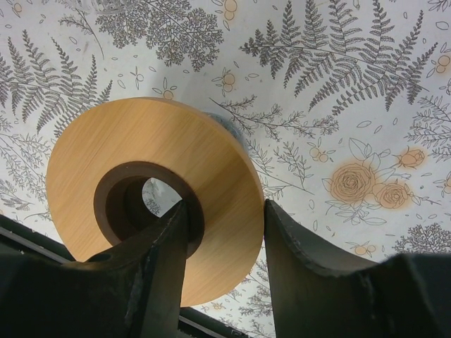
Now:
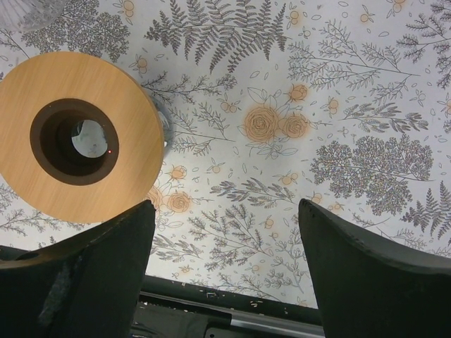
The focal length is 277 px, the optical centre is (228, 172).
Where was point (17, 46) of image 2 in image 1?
[89, 29]
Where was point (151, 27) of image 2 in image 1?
[251, 38]
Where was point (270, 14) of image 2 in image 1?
[411, 53]
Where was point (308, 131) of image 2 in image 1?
[407, 204]
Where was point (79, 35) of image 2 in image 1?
[162, 30]
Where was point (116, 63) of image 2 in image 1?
[198, 73]
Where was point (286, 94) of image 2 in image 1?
[395, 157]
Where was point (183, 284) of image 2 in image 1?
[210, 318]
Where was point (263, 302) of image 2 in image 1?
out of view
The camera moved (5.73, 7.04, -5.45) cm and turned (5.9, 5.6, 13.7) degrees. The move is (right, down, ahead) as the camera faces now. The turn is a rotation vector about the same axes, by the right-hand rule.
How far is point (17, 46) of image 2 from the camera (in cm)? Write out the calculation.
In image 1: (89, 29)
Lens distortion: small
Without the rotation = (89, 29) rotated by (-5.9, -5.6, -13.7) degrees = (32, 96)
Parallax in y = 96 − 46 = 50 px
Pixels from centre = 96 − 172 = -76 px
Depth = (focal length × move down − pixels from centre × move ahead) ÷ parallax = (277 × 7.04 − (-76) × (-5.45)) ÷ 50 = (1950.08 − 414.2) ÷ 50 = 1535.88 ÷ 50 = 30.7 cm
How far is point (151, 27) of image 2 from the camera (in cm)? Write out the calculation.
In image 1: (251, 38)
Lens distortion: small
Without the rotation = (251, 38) rotated by (-5.9, -5.6, -13.7) degrees = (196, 73)
Parallax in y = 73 − 27 = 46 px
Pixels from centre = 73 − 172 = -99 px
Depth = (focal length × move down − pixels from centre × move ahead) ÷ parallax = (277 × 7.04 − (-99) × (-5.45)) ÷ 46 = (1950.08 − 539.55) ÷ 46 = 1410.53 ÷ 46 = 30.7 cm
